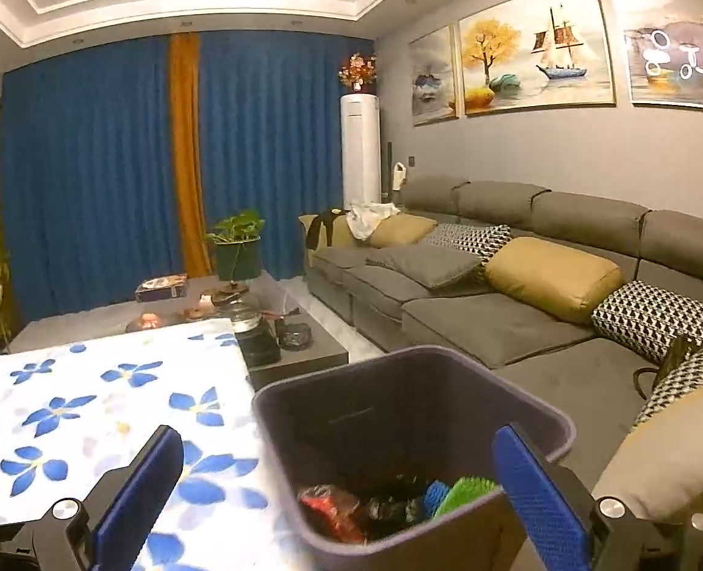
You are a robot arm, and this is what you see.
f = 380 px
i need the depth for the surface at <402, 22> Maybe 9.1 feet.
does the surface at <278, 369> sit further than 2 feet away from the lens yes
Distance of the surface at <91, 220> relative to the surface at <278, 369>? It's about 8.9 feet.
From this vantage point, how far off is the surface at <91, 220>? 8.7 feet from the camera.
